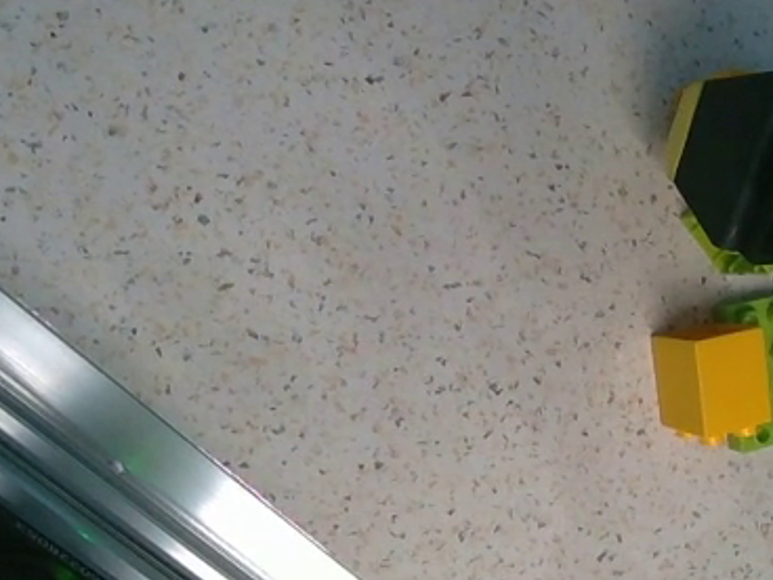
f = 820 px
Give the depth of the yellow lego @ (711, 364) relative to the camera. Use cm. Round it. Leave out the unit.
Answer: 31
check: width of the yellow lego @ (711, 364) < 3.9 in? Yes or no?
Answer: Yes.
